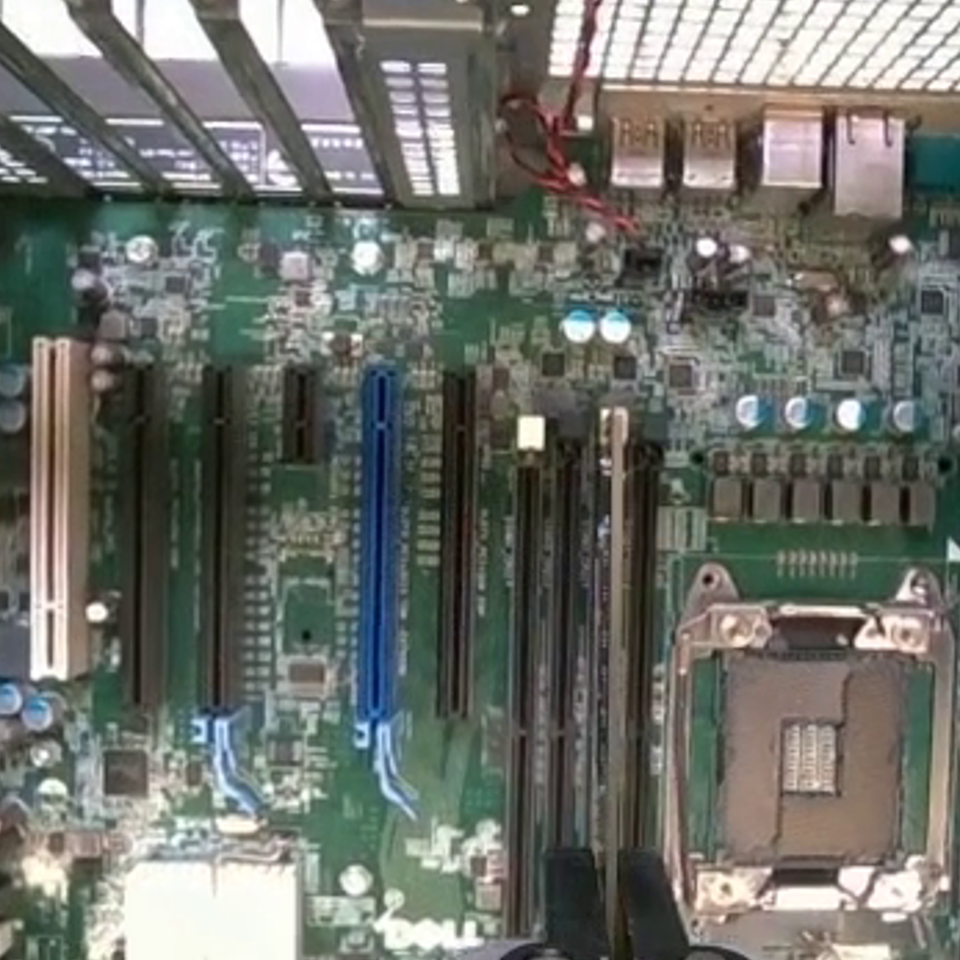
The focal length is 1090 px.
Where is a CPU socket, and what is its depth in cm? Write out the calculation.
Location: (803, 759)
Edge pixels: (804, 909), (812, 604)
Apparent span = √((812 - 804)² + (909 - 604)²) = 305 px
True span ≈ 8.2 cm
Depth = focal length × true span / apparent span = 1090 × 8.2 / 305 = 29.3 cm
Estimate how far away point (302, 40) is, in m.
0.189
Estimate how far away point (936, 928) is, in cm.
29.4
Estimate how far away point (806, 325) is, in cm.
28.8
